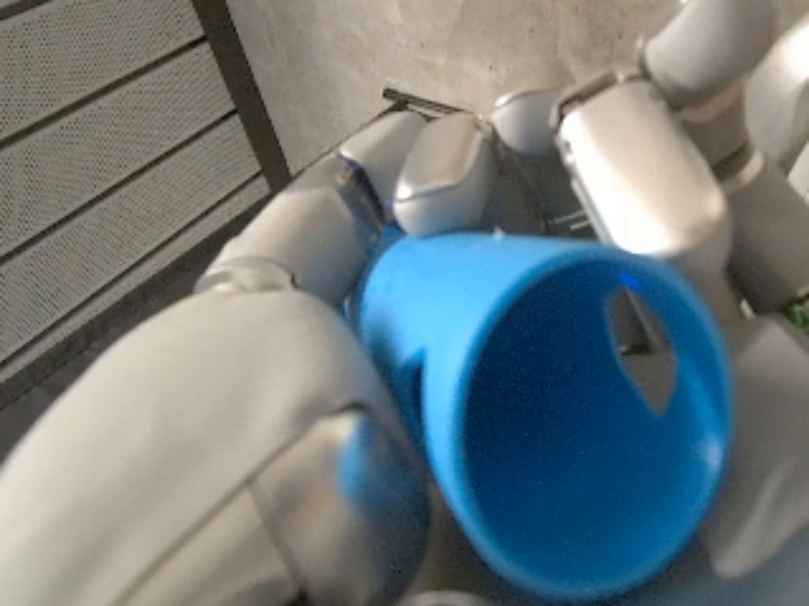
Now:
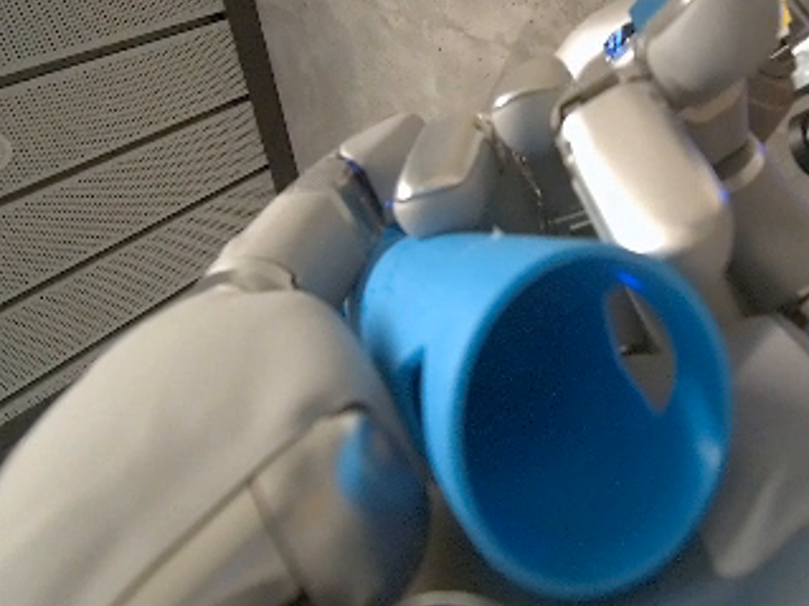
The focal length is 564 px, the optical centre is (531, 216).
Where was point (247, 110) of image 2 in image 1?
[205, 53]
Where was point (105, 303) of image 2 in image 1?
[84, 263]
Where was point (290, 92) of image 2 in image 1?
[249, 30]
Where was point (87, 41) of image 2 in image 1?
out of view
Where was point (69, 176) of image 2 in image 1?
[25, 136]
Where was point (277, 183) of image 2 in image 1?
[248, 128]
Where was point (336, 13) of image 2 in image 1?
out of view
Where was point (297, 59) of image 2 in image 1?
out of view
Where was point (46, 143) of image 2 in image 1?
out of view
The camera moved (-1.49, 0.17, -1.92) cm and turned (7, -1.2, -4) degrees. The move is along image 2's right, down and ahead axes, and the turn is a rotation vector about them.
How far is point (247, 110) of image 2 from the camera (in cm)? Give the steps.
Match in image 1: (205, 53)
Lens distortion: small, but non-square pixels can throw off triangulation
Estimated depth ~ 148.5 cm
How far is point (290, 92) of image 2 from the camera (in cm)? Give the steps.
Match in image 1: (249, 30)
Lens distortion: small, but non-square pixels can throw off triangulation
Estimated depth ~ 149.0 cm
